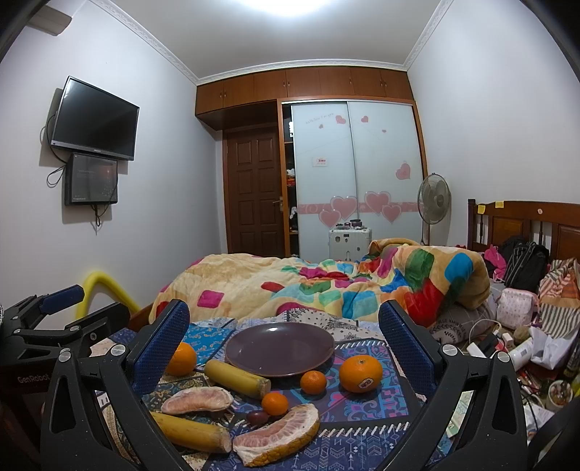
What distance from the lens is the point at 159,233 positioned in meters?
1.727

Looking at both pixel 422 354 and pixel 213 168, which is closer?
pixel 422 354

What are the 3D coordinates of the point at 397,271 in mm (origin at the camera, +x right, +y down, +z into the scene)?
(453, 126, 807)

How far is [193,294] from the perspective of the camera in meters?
0.791

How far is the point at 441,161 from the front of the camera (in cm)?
162.4

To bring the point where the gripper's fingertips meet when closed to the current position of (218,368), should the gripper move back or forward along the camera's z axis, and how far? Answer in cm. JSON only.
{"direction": "forward", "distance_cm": 15.4}

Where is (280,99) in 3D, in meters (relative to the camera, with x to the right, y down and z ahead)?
(-0.037, -1.527, 2.081)

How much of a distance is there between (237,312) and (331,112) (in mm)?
2207

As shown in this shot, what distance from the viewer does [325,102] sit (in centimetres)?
206.0

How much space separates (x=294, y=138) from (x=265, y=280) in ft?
5.870

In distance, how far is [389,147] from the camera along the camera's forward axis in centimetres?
200.1

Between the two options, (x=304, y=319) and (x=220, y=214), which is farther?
(x=220, y=214)

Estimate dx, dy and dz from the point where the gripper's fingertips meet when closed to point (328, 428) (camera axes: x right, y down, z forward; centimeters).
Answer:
(5.2, 18.3, 5.9)

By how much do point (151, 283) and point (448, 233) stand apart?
261.9 cm

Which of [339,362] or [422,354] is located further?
[339,362]

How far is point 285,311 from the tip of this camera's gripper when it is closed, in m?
0.501

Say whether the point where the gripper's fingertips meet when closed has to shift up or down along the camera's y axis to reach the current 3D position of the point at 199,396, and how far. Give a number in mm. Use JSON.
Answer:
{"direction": "down", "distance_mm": 169}

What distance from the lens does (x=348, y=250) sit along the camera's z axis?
1.831 meters

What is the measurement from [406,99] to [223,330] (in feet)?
8.955

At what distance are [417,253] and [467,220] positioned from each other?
1.145m

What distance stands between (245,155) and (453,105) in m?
2.532

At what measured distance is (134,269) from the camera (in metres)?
1.388

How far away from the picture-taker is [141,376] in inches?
2.41

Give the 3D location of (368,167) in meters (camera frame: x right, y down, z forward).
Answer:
(0.860, -0.736, 2.073)

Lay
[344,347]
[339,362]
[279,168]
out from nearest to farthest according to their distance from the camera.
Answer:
1. [339,362]
2. [344,347]
3. [279,168]

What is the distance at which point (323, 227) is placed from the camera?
222.4 cm

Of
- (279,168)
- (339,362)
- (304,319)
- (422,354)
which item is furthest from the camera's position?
(279,168)
